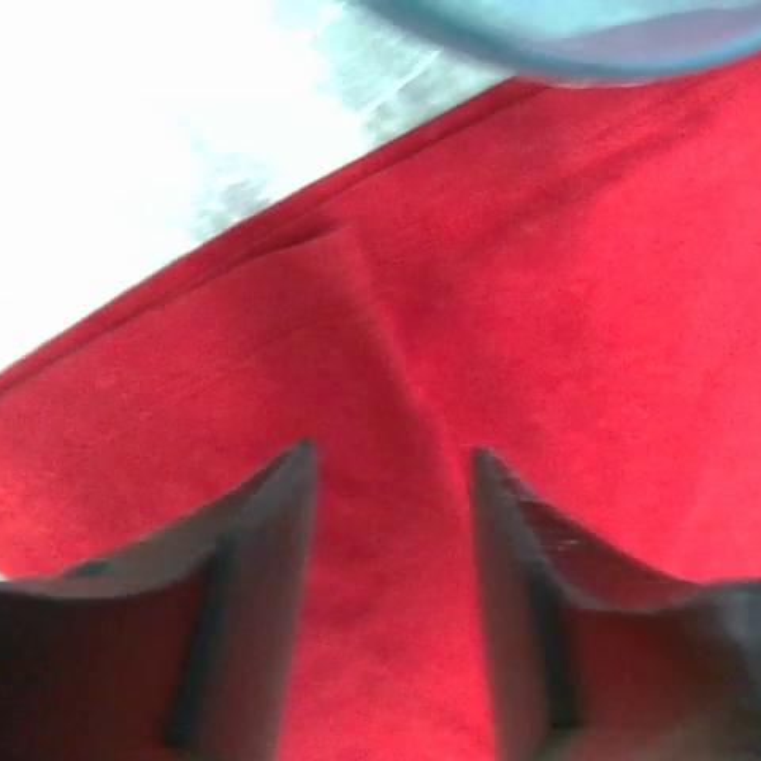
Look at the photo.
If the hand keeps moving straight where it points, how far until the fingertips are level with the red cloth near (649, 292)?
8 centimeters.

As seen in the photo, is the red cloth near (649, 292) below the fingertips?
No.

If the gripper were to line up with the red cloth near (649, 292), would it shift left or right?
Right.

